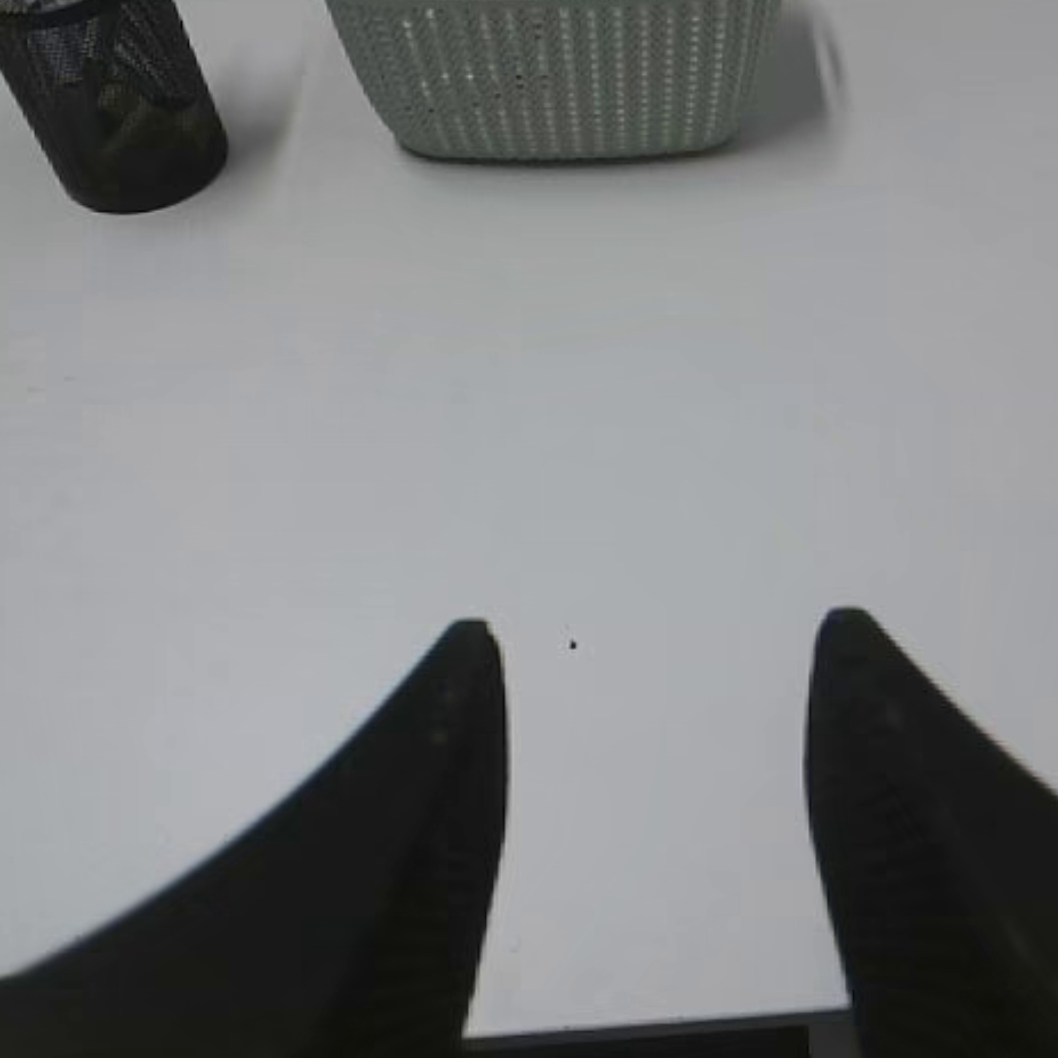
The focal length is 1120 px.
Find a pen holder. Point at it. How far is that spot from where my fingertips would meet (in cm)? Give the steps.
Where the fingertips would meet: pixel (660, 707), depth ≈ 12.1 cm
Pen holder: pixel (108, 92), depth ≈ 47.1 cm
Forward = object depth − fingertip depth = 47.1 − 12.1 = 35.0 cm
Right of the fingertips ≈ -23.3 cm
Down from the fingertips ≈ -18.4 cm
Total distance = √(forward² + right² + down²) = √(35.0² + (-23.3)² + (-18.4)²) = 45.9 cm
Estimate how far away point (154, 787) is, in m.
0.348
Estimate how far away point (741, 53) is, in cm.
48.1
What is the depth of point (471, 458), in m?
0.422
